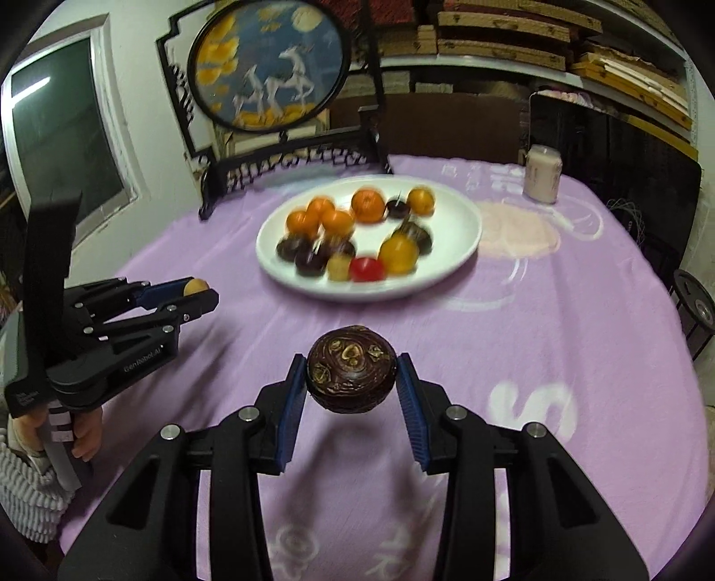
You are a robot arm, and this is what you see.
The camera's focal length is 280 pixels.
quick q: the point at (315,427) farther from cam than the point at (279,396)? yes
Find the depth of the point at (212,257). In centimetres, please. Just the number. 35.3
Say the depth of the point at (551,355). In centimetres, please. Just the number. 17.3
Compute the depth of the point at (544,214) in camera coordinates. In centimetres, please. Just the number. 33.5
